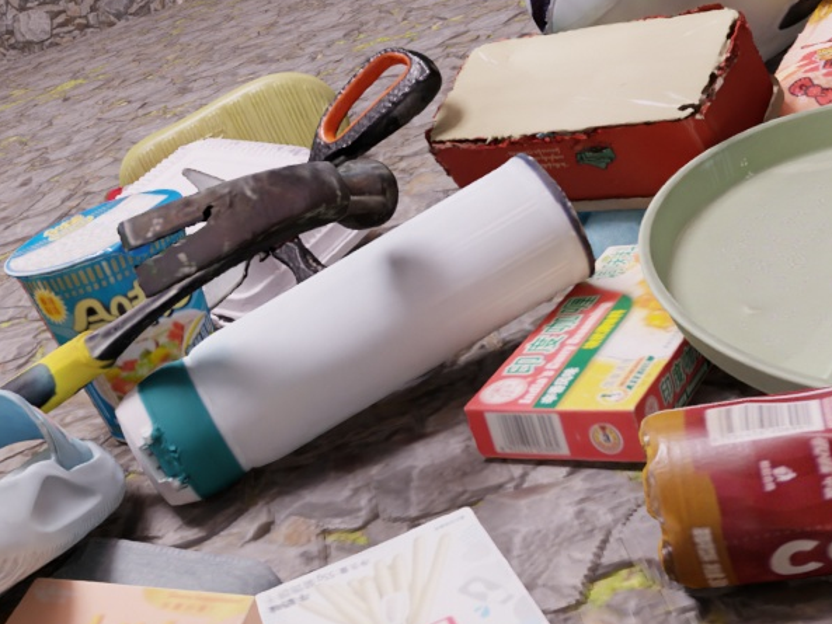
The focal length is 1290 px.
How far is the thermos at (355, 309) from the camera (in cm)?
59.2
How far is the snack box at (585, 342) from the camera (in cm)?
56.3
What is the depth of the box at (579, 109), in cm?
67.6
